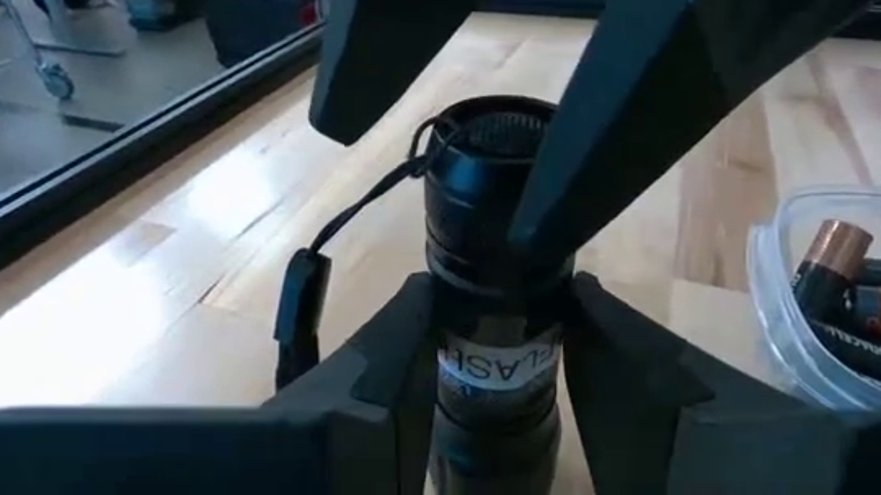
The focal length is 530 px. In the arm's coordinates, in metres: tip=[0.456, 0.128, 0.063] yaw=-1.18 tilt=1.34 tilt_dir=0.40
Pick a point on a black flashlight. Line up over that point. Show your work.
Black flashlight: pixel (495, 234)
Where the gripper would land: (501, 297)
Gap right in the picture: about -0.001 m
Gap up in the picture: about -0.011 m (measured in the arm's xy plane; from this camera angle, the point appears above the landing spot)
Picture right, in the arm's axes = (cos(yaw), sin(yaw)) = (cos(-1.18), sin(-1.18)) = (0.381, -0.925)
Picture up, in the arm's axes = (-sin(yaw), cos(yaw)) = (0.925, 0.381)
Move = gap right * picture right + gap up * picture up = -0.001 * (0.381, -0.925) + (-0.011) * (0.925, 0.381) = (-0.011, -0.003) m
Target = tip + move = (0.456, 0.128) + (-0.011, -0.003) = (0.445, 0.125) m
Length of the move = sqrt((-0.011)^2 + (-0.003)^2) = 0.011 m
Lined up already (within 0.02 m)? 0.011 < 0.02, so yes
